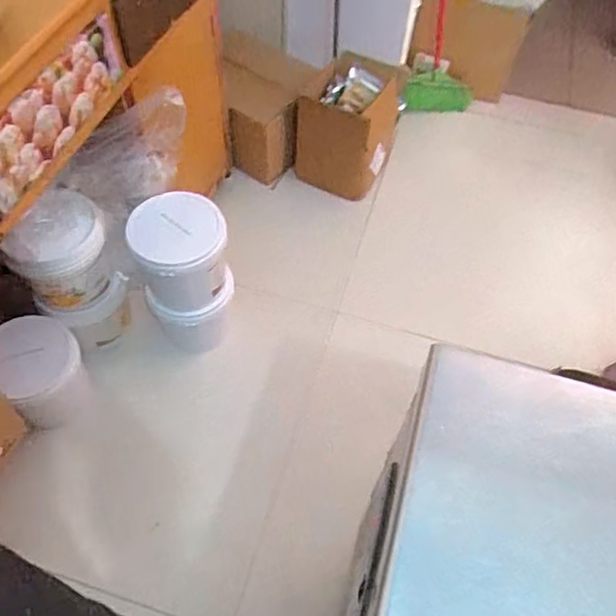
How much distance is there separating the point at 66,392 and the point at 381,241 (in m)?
1.010

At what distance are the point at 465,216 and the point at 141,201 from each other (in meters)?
1.114

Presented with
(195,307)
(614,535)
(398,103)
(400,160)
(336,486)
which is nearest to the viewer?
(614,535)

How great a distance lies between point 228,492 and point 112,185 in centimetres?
82.4

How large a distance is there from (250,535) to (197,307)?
615 millimetres

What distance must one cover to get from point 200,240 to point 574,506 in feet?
2.683

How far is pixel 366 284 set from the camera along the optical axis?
5.967ft

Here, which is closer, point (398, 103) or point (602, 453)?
point (602, 453)

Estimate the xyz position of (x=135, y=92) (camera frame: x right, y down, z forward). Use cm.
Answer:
(-35.2, -44.0, 115.4)

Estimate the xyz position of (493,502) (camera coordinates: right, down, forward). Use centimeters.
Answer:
(16.3, 17.1, 49.8)

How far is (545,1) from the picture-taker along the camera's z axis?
1.865 metres

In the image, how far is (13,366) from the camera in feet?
3.821

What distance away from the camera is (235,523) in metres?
1.451

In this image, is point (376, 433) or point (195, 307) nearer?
point (195, 307)

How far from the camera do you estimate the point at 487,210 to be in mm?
1856

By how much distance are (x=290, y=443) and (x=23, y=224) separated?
0.816 metres

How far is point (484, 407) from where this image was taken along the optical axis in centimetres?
53.2

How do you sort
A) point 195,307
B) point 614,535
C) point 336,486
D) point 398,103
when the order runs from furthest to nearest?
point 398,103 > point 336,486 > point 195,307 > point 614,535

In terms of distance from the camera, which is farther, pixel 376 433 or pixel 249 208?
pixel 249 208

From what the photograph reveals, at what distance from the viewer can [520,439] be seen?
1.712 feet

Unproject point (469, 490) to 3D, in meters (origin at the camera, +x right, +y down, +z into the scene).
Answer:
(0.143, 0.162, 0.499)

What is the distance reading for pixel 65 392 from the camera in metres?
1.431

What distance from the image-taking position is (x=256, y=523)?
56.41 inches
